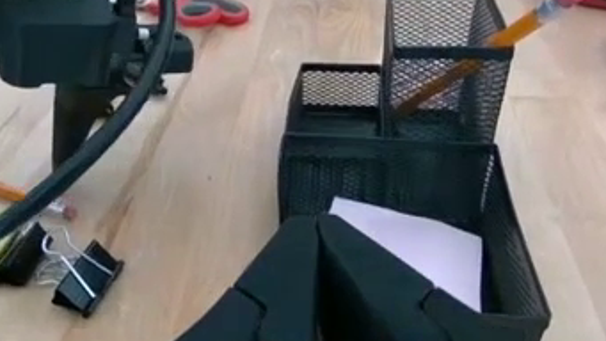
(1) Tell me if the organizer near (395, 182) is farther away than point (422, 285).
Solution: yes
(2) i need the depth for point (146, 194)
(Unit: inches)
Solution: 13.3
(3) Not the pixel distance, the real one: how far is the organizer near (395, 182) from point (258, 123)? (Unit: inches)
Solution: 5.3
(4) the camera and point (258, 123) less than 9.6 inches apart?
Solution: no
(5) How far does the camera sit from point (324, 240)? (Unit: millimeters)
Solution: 91
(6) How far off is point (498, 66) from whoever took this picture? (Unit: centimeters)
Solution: 26.2
